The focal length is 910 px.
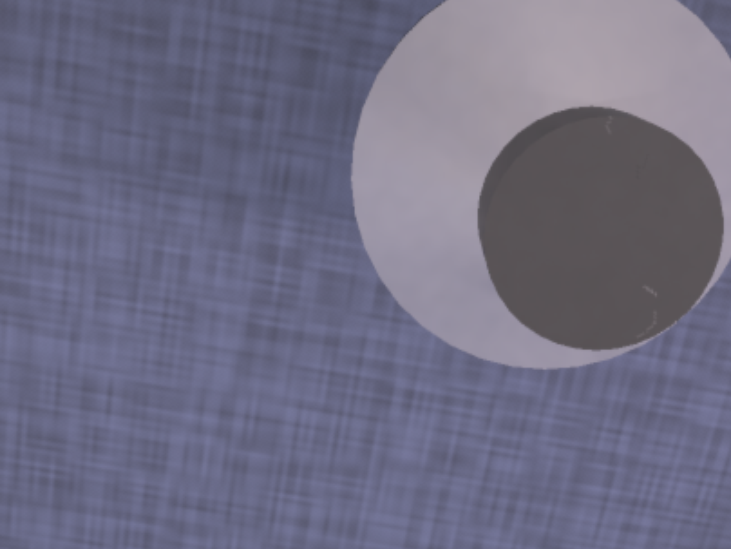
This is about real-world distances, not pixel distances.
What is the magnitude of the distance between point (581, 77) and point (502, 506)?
0.182 m

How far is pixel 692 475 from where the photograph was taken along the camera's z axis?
274 mm

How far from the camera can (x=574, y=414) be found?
0.270m

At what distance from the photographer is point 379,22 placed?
24.4 cm

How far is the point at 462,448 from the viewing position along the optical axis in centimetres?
27.5

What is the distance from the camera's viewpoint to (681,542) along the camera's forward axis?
28.0 centimetres

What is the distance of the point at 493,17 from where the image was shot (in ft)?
0.462

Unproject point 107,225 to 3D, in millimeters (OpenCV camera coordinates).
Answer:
(-73, -14, 263)

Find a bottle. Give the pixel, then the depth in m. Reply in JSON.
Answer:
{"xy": [567, 185], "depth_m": 0.111}

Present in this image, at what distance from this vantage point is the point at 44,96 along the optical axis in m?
0.254

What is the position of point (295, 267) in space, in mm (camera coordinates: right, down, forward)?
(-20, -2, 263)

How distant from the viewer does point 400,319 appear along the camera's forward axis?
265 millimetres
